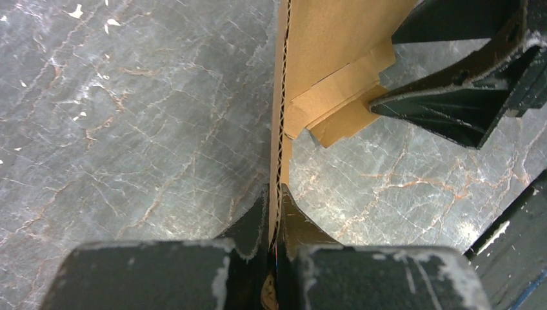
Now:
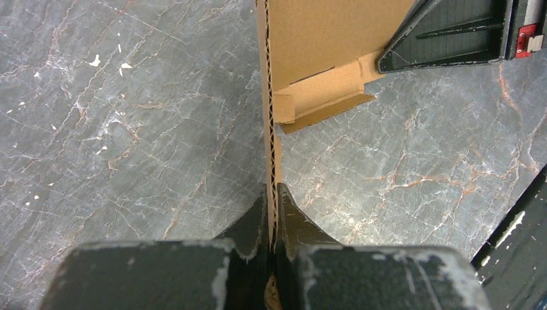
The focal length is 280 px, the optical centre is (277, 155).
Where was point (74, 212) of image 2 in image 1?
[44, 182]
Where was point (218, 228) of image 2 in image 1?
[204, 214]
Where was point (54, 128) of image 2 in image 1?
[23, 84]
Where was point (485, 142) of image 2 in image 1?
[483, 149]
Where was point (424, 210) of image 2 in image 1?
[415, 212]
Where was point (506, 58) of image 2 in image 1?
moved
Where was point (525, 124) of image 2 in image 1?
[523, 135]
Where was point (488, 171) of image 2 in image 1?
[482, 179]
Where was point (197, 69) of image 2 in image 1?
[195, 36]
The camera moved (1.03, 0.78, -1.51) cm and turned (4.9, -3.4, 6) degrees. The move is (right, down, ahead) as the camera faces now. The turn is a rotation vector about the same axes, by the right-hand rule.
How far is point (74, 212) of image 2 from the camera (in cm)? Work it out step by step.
Same point in image 1: (44, 182)
Lens distortion: small
Corrected for the turn = (44, 182) rotated by (-4.9, 3.4, -6) degrees = (73, 227)
Shift in y = 227 - 212 = 15 px
Pixels from centre = 227 - 155 = 72 px
Depth = (focal length * move down - pixels from centre * move ahead) / shift = (280 * 0.78 - 72 * (-1.51)) / 15 = (218.4 - (-108.72)) / 15 = 327.12 / 15 = 21.8 cm
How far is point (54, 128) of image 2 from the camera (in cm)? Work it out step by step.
Same point in image 1: (23, 84)
Lens distortion: small
Corrected for the turn = (23, 84) rotated by (-4.9, 3.4, -6) degrees = (50, 136)
Shift in y = 136 - 128 = 8 px, too small to triangulate
Depth by eye ≈ 22.2 cm
